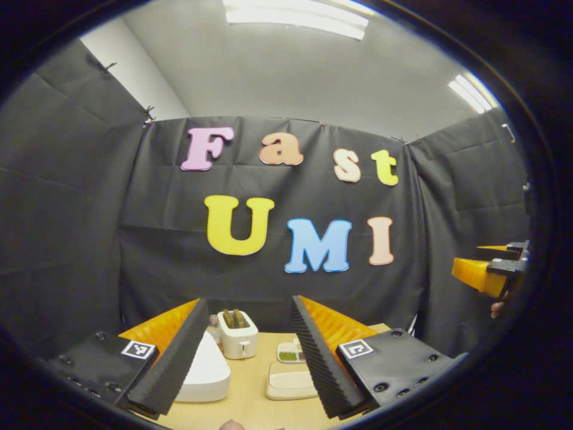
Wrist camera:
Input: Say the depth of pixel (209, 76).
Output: 173.1 cm
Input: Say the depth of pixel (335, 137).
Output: 116.3 cm
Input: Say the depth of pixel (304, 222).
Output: 101.1 cm
